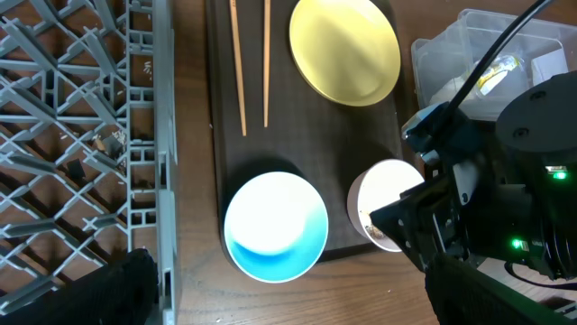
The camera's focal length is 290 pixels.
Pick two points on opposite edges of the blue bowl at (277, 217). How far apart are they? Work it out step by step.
True size ≈ 12.0 cm
Edge pixels: (275, 172), (275, 283)
Size in pixels = 283 − 172 = 111 px
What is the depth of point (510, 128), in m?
0.151
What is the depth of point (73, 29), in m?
0.315
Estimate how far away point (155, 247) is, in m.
0.316
